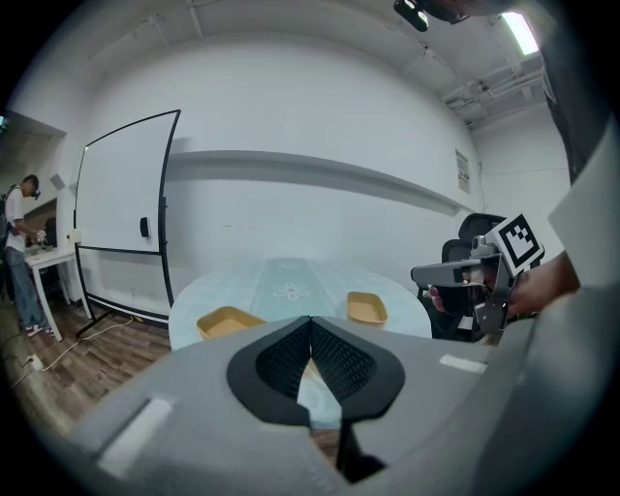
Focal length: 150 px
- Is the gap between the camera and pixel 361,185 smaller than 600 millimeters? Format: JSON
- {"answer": false}
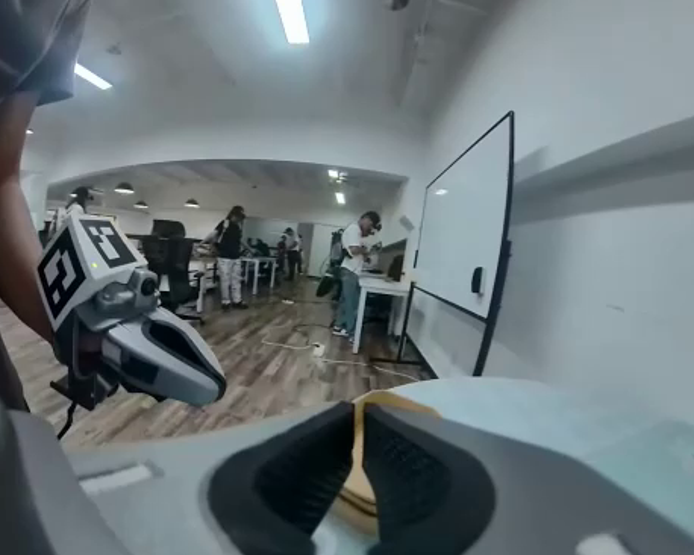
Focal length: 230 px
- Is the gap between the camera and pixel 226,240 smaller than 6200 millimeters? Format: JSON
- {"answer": true}
